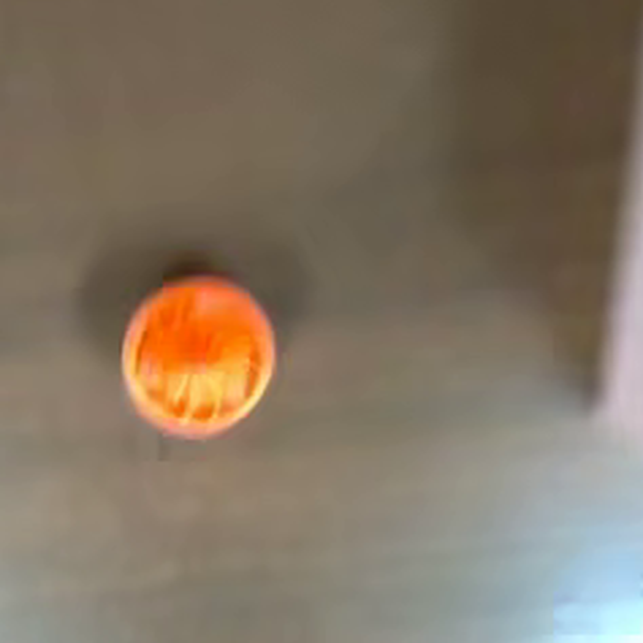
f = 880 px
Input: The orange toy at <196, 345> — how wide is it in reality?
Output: 4.9 cm
